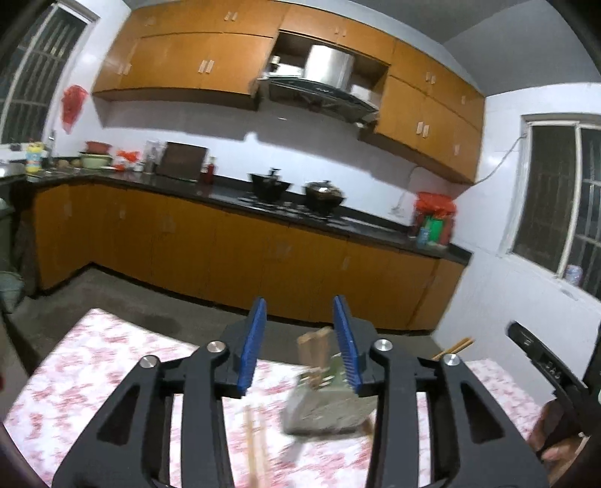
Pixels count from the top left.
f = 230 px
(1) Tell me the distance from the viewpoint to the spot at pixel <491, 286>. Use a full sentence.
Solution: From the look of it, the spot at pixel <491, 286> is 4.3 feet from the camera.
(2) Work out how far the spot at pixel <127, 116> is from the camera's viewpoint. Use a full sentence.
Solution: Looking through the camera, the spot at pixel <127, 116> is about 5.0 feet away.
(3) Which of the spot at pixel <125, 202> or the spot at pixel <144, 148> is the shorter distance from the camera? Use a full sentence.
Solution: Between the spot at pixel <144, 148> and the spot at pixel <125, 202>, the nearer to the camera turns out to be the spot at pixel <125, 202>.
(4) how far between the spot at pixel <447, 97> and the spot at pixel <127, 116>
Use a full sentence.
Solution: The Euclidean distance from the spot at pixel <447, 97> to the spot at pixel <127, 116> measures 9.6 feet.
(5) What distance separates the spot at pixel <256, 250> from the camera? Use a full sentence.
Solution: The picture puts the spot at pixel <256, 250> at a depth of 4.6 feet.
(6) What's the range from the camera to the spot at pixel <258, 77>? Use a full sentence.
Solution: Seen from the camera, the spot at pixel <258, 77> lies at a depth of 4.2 feet.
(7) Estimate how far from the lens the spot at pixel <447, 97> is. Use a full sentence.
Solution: Looking through the camera, the spot at pixel <447, 97> is about 4.6 feet away.
